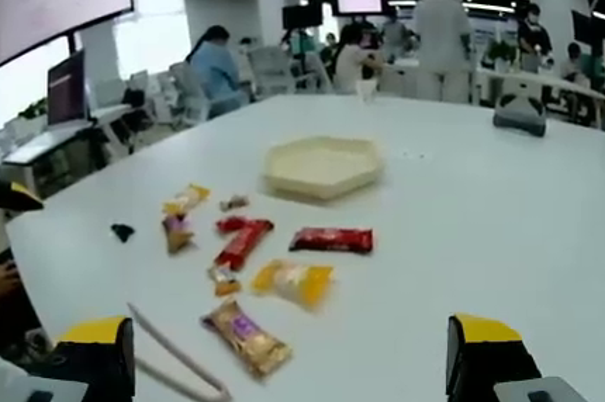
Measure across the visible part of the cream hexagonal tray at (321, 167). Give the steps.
Actual size: about 19.8 cm
Edge pixels: (265, 167), (383, 167)
Size in the image = 383 - 265 = 118 px
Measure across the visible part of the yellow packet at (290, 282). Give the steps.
Actual size: about 3.4 cm
Edge pixels: (286, 299), (296, 265)
Size in the image = sqrt((296 - 286)^2 + (299 - 265)^2) = 35 px
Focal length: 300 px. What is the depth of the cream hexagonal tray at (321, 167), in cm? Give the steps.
Distance from the camera = focal length * actual size / size in the image = 300 * 19.8 / 118 = 50.3 cm
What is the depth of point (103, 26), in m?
3.685
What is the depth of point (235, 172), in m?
0.561
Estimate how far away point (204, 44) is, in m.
2.080
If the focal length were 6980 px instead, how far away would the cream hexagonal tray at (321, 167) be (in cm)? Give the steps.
Distance from the camera = focal length * actual size / size in the image = 6980 * 19.8 / 118 = 1171.2 cm
